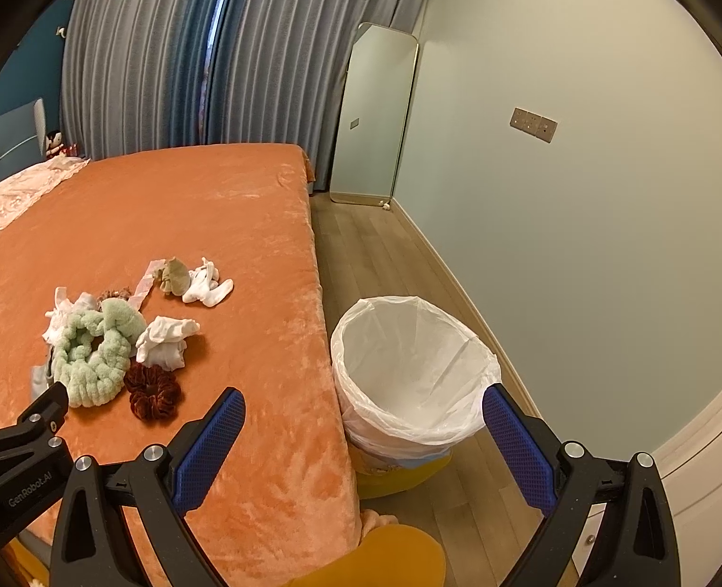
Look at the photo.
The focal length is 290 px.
### Give me the range from the camera to the spot at pixel (334, 208).
A: 2.051 meters B: 3.385 meters
A: 2.051 meters

### Let me know the depth of the spot at pixel (447, 190).
A: 1.513 meters B: 0.750 meters C: 3.049 meters D: 6.145 meters
A: 1.513 meters

### How distant is the spot at pixel (589, 143) from the spot at pixel (197, 415)?
A: 0.332 meters B: 0.631 meters C: 0.175 meters D: 1.198 meters
D: 1.198 meters

